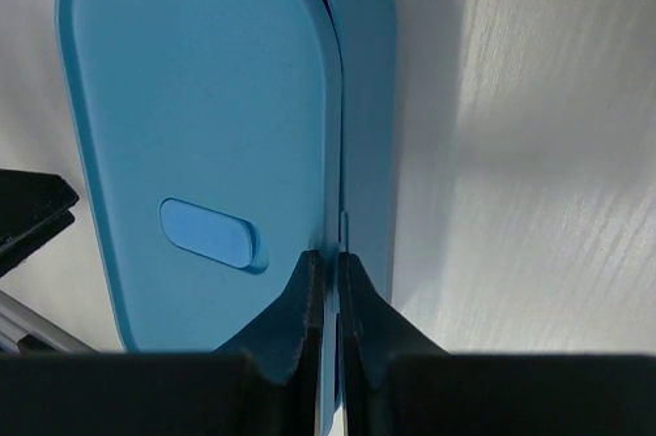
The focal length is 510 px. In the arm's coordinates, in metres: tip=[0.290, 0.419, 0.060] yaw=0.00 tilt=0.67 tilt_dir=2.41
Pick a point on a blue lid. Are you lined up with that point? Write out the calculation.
Blue lid: at (200, 50)
Spot straight below the gripper: (372, 228)
Error right in the picture: about -0.038 m
Error up in the picture: about 0.059 m
Picture right, in the arm's axes = (cos(yaw), sin(yaw)) = (cos(0.00), sin(0.00)) = (1.000, 0.000)
Picture up, in the arm's axes = (-sin(yaw), cos(yaw)) = (0.000, 1.000)
Move = error right * picture right + error up * picture up = -0.038 * (1.000, 0.000) + 0.059 * (0.000, 1.000) = (-0.038, 0.059) m
New position = tip + move = (0.290, 0.419) + (-0.038, 0.059) = (0.252, 0.478) m
Length of the move = sqrt((-0.038)^2 + 0.059^2) = 0.070 m
Lined up (within 0.02 m)? 0.070 >= 0.02, so no
